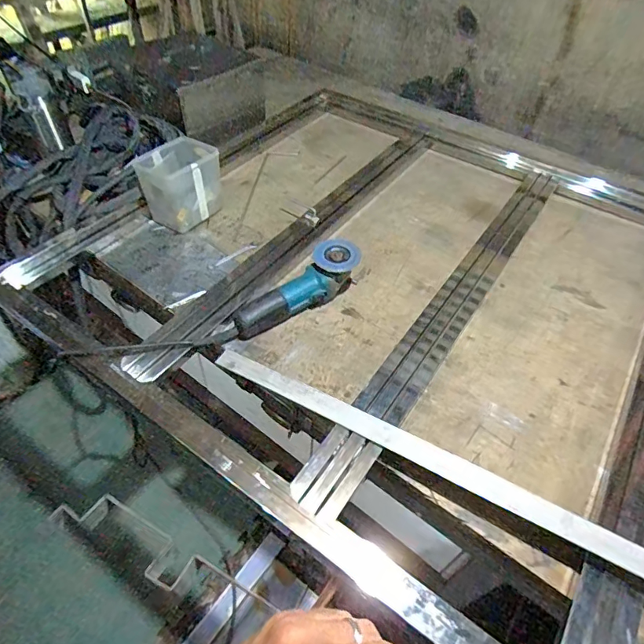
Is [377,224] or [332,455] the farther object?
[377,224]

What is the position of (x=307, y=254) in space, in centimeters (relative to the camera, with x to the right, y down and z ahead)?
(-3.4, -15.5, 103.9)

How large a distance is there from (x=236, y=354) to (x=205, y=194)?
0.455m

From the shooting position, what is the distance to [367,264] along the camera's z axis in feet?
3.406

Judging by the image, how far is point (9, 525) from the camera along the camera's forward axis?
1.451m

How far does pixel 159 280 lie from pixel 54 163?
47.3cm

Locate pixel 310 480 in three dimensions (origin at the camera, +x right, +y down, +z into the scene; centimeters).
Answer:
(-1.7, 23.9, 67.9)

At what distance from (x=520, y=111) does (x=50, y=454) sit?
2.265m

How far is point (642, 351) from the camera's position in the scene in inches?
34.64

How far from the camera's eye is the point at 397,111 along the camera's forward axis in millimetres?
1522

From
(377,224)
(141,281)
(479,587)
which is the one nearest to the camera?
(479,587)

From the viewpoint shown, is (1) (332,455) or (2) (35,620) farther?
(2) (35,620)

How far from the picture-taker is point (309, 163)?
130.2 cm

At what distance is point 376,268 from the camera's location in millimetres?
1034

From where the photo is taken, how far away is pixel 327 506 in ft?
2.141

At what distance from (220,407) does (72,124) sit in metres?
0.964

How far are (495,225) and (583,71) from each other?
111.2 cm

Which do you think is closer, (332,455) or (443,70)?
(332,455)

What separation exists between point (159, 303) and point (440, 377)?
0.585 metres

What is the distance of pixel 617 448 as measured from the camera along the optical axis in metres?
0.761

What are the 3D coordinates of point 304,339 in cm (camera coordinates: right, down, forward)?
(-3.5, 3.5, 89.4)

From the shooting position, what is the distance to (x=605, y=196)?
1.228m

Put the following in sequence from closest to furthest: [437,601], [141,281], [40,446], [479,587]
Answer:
[437,601] < [479,587] < [141,281] < [40,446]
